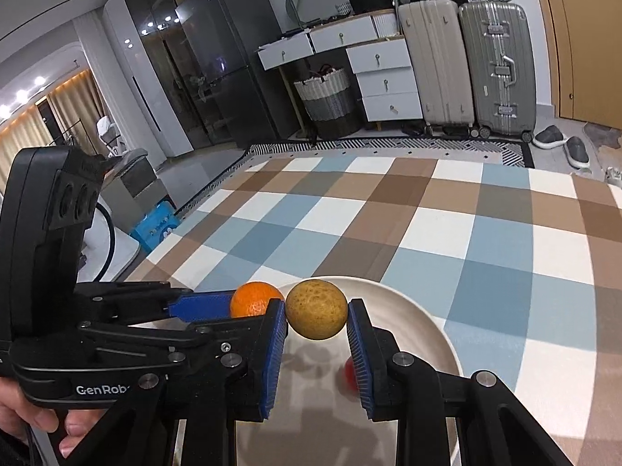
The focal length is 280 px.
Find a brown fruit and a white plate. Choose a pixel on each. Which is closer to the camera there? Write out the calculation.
Brown fruit: pixel (315, 305), depth ≈ 11.5 cm
White plate: pixel (318, 442), depth ≈ 14.5 cm
Compare the depths: 11.5 < 14.5
Closer to the camera: brown fruit
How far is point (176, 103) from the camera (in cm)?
235.3
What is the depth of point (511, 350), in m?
0.15
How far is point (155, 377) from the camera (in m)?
0.07
